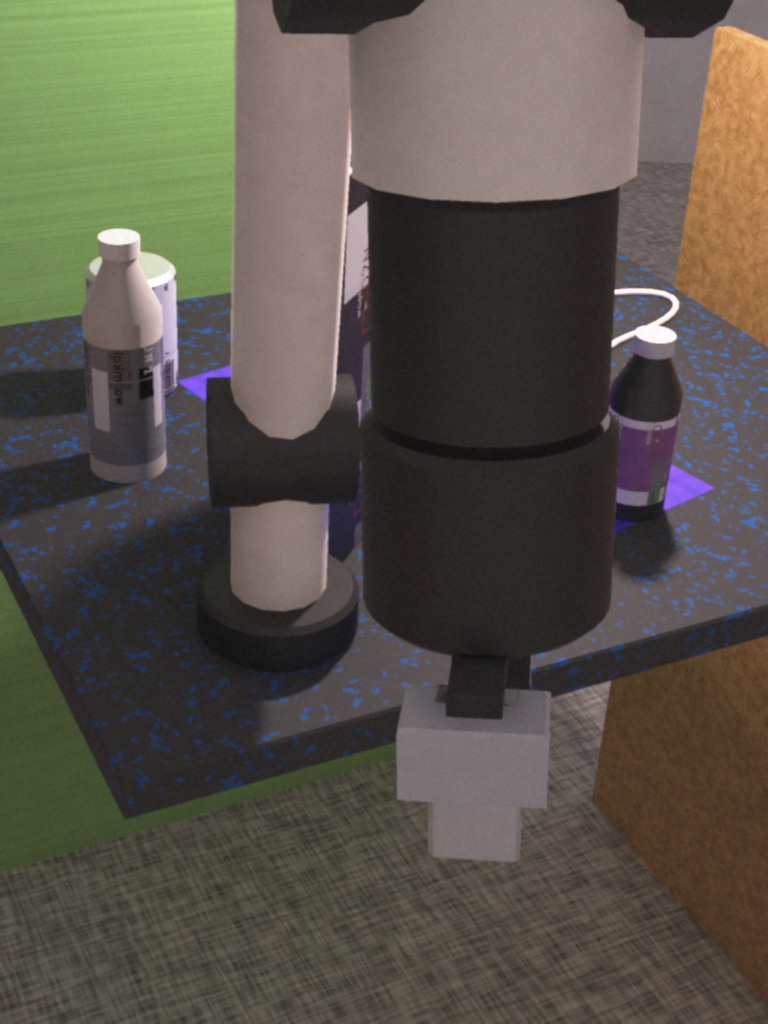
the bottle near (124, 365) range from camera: 112.9 centimetres
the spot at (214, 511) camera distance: 115.2 centimetres
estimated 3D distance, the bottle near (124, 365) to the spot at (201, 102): 58.1 centimetres
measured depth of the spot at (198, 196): 166.4 centimetres
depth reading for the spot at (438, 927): 196.9 centimetres
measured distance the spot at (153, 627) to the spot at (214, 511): 15.3 centimetres
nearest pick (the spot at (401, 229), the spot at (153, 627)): the spot at (401, 229)
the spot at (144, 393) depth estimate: 114.8 centimetres
